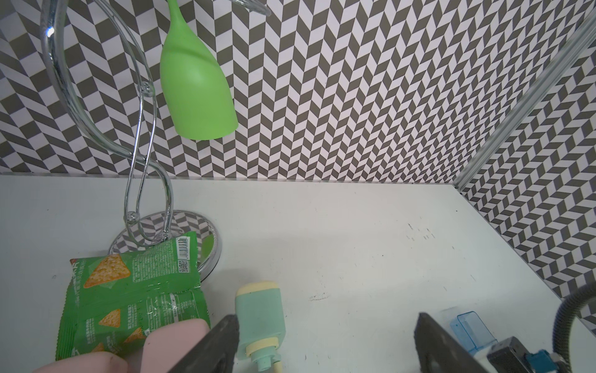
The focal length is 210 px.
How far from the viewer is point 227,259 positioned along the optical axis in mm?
368

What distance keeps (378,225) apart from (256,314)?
14.87 inches

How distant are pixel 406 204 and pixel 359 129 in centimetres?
26.9

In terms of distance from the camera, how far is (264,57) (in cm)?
35.7

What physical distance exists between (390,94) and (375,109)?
0.132 feet

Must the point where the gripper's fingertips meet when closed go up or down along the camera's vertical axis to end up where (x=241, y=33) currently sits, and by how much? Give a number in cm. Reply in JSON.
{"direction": "up", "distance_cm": 29.6}

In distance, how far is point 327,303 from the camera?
1.176 ft

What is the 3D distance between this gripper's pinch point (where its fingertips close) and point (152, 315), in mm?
253

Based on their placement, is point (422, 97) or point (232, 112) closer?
point (232, 112)

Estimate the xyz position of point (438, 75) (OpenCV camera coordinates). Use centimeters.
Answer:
(26.7, -25.9, 45.9)

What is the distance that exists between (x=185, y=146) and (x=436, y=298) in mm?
586

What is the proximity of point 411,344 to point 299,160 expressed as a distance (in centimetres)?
41.3

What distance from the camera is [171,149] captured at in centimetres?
42.6

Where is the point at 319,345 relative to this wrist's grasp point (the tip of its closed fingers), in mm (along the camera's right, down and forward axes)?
(3, 152, 216)

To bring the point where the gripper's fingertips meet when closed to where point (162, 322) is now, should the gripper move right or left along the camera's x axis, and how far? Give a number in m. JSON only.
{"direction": "left", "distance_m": 0.181}

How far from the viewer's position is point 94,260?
0.255 metres

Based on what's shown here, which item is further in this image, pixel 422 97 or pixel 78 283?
pixel 422 97

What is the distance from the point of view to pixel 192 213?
0.394 metres

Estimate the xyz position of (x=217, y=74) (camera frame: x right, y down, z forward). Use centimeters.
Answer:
(-12.0, -14.4, 25.4)

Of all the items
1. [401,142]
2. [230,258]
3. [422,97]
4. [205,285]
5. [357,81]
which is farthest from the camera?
[401,142]

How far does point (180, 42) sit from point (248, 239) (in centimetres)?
29.5

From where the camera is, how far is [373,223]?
0.530 metres

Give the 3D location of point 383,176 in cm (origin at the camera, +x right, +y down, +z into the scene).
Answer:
(20.8, -7.0, 65.0)

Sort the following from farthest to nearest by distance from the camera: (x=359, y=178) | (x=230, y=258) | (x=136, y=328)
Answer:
(x=359, y=178)
(x=230, y=258)
(x=136, y=328)

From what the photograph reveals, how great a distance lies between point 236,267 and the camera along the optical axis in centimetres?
36.1

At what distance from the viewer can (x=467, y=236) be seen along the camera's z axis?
1.942 feet

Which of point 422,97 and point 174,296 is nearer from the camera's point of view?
point 174,296
